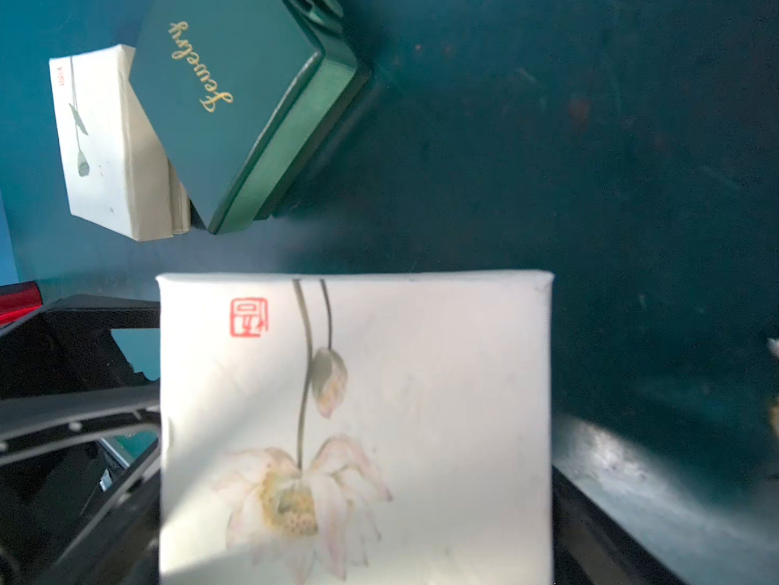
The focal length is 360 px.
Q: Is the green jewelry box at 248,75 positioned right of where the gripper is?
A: No.
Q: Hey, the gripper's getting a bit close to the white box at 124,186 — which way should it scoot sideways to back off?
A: right
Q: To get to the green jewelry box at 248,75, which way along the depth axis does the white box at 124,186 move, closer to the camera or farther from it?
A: closer
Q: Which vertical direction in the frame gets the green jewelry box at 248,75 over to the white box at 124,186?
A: down
